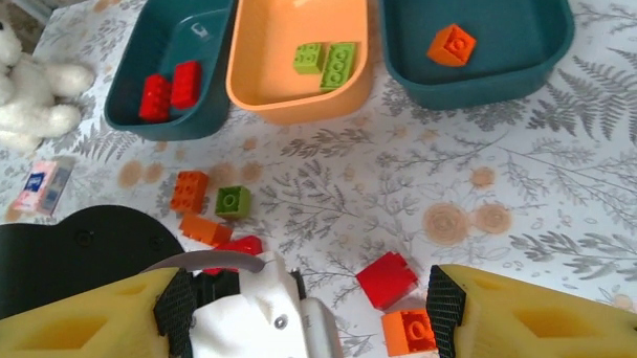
State the lateral offset of the orange brick located at (x=408, y=331) with respect to the gripper tips. Report lengths in millimeters. Just the number. Positive means left. -82
How far away from the fingertips is the light green lego located at (x=309, y=56), in millimeters? Just the number. 417
Measured only along the gripper's pointing direction, how far away from the fingertips is the orange brick located at (x=408, y=331), in millimeters? Just the number. 154
End effector frame, image vertical: up or down toward the orange brick located at (x=408, y=331)? down
